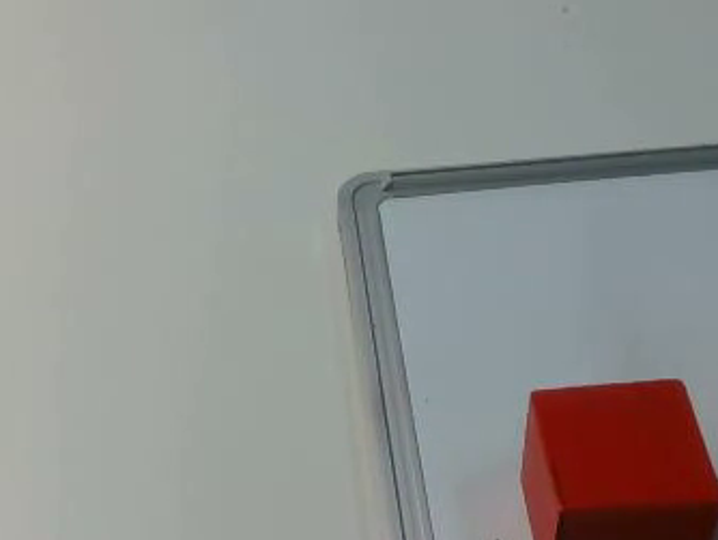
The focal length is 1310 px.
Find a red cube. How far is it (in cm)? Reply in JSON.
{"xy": [618, 476], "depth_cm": 41.1}
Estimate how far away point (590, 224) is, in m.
0.568
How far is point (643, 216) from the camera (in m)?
0.568
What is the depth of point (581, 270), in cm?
54.9
